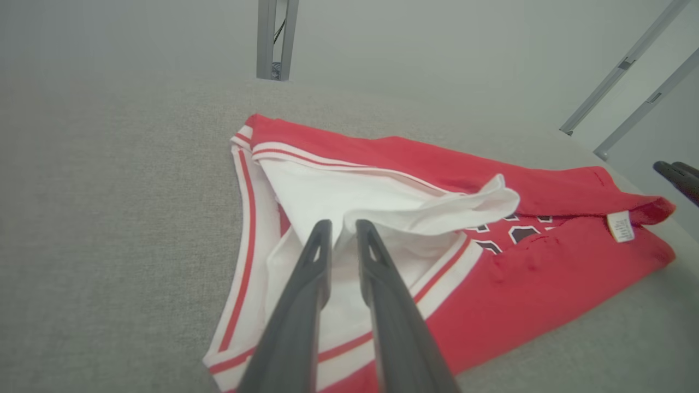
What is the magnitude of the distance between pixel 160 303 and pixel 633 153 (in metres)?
1.18

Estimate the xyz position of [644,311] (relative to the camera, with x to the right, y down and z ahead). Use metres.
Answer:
(0.268, 0.096, 0.230)

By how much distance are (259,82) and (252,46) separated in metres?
0.30

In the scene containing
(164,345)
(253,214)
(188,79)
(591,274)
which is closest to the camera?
(164,345)

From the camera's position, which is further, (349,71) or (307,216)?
(349,71)

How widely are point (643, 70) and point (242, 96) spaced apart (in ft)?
3.82

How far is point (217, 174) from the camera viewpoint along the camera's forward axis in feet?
0.60

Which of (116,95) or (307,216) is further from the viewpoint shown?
(116,95)

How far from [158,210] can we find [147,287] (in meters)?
0.05

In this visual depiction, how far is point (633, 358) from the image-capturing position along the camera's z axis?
7.65 inches

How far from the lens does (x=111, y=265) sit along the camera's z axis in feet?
0.42

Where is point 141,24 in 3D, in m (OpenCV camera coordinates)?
(-0.372, -0.323, 0.450)

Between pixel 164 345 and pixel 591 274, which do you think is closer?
pixel 164 345

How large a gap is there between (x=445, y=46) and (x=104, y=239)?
28.42 inches

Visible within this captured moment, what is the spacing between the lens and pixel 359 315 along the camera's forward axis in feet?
0.45

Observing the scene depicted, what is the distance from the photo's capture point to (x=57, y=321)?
0.11 m

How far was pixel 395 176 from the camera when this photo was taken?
0.657 ft

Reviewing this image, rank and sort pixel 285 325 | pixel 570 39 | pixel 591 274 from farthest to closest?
pixel 570 39, pixel 591 274, pixel 285 325

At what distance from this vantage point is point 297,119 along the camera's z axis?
10.29 inches

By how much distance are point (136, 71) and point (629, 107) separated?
1.23 m

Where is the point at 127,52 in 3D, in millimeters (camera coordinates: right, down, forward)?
(-416, -288, 473)

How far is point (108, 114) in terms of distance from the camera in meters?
0.20

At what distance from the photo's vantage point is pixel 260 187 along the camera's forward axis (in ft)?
0.61
